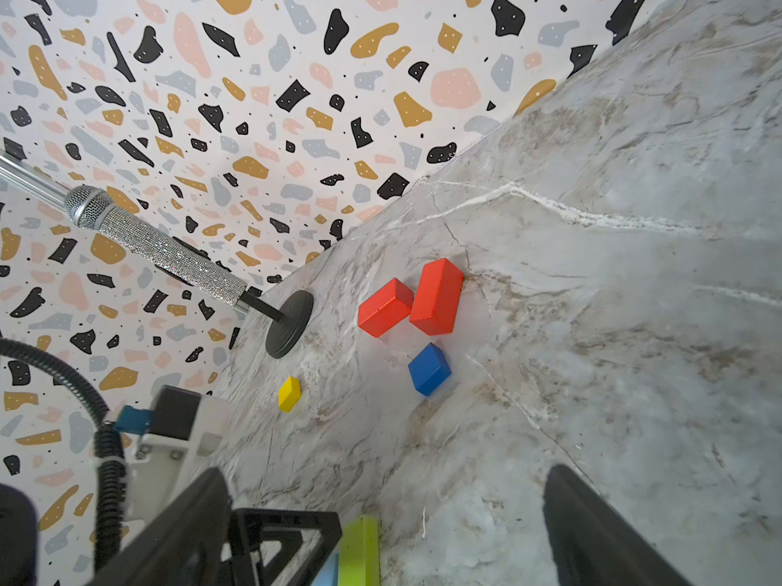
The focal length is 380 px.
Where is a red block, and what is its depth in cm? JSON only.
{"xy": [434, 311], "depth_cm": 33.1}
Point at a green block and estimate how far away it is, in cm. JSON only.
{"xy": [359, 548], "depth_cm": 27.6}
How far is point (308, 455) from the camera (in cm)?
41.0
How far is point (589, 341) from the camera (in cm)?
24.1
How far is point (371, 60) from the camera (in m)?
0.474
